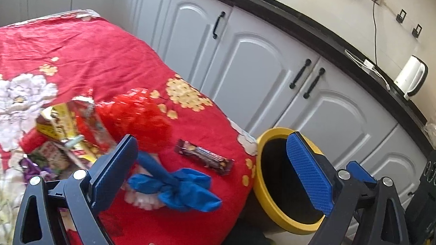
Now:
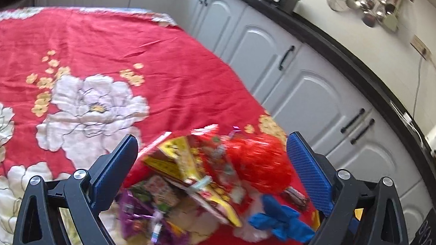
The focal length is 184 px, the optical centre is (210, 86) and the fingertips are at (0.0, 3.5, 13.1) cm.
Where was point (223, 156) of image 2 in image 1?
[92, 115]
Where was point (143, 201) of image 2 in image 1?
[41, 166]
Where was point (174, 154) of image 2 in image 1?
[51, 117]
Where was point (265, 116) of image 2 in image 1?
[174, 80]
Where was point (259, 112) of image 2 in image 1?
[167, 77]
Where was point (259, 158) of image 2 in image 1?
[120, 111]
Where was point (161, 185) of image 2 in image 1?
[53, 150]
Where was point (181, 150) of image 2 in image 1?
[62, 115]
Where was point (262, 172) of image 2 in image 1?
[126, 125]
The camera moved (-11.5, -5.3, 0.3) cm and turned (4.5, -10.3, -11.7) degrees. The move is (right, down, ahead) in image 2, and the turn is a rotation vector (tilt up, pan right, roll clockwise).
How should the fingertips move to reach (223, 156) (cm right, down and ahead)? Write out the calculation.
Match in image 1: (92, 115)
Lens distortion: too large to triangulate
Depth ≈ 18.6 cm
Right of the camera ≈ 1.4 cm
Down from the camera ≈ 7.5 cm
From the fingertips = (right, down, depth) - fingertips = (1.4, 7.5, 18.6) - (0.0, 3.5, 13.1) = (1.4, 4.0, 5.5) cm
Is that point where the fingertips would close? no
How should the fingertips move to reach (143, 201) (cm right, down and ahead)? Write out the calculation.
Match in image 1: (41, 166)
Lens distortion: too large to triangulate
Depth ≈ 14.4 cm
Right of the camera ≈ -6.4 cm
Down from the camera ≈ 11.2 cm
From the fingertips = (right, down, depth) - fingertips = (-6.4, 11.2, 14.4) - (0.0, 3.5, 13.1) = (-6.4, 7.7, 1.3) cm
Is that point where the fingertips would close? no
